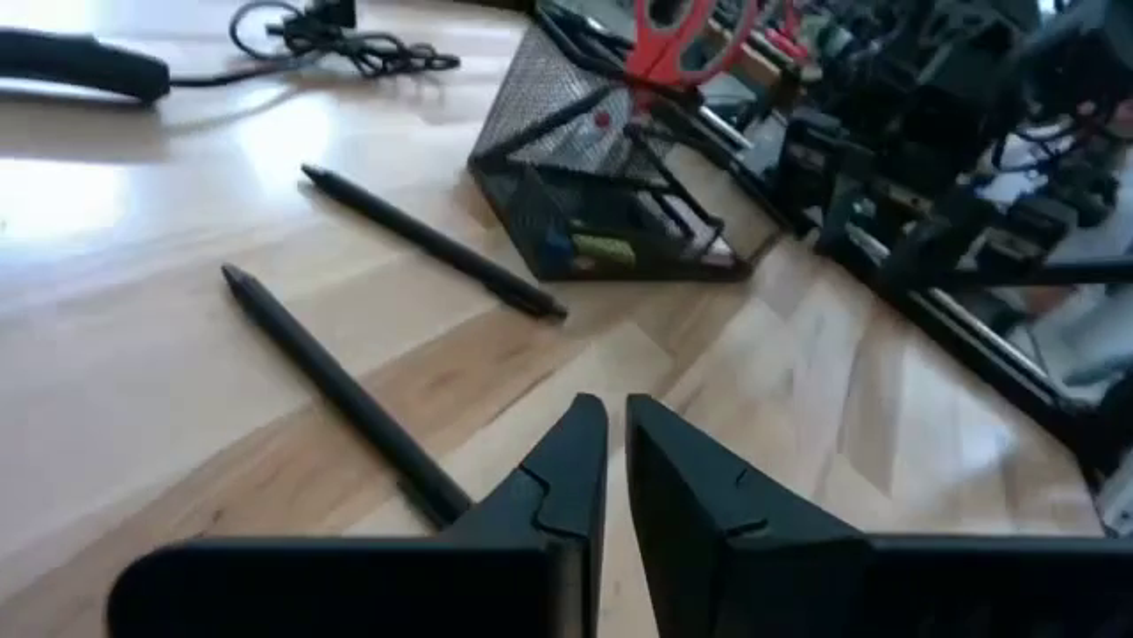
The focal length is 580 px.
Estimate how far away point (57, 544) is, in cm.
13.1
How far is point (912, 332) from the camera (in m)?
0.539
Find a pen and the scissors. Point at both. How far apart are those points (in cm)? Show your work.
Pen: at (517, 293), depth ≈ 27.9 cm
Scissors: at (655, 64), depth ≈ 33.1 cm
Offset across the image ≈ 15.5 cm
Depth offset = 33.1 - 27.9 = 5.2 cm
Straight-line distance = sqrt(offset across the image^2 + depth offset^2) = sqrt(15.5^2 + 5.2^2) = 16.3 cm
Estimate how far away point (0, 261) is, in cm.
17.3
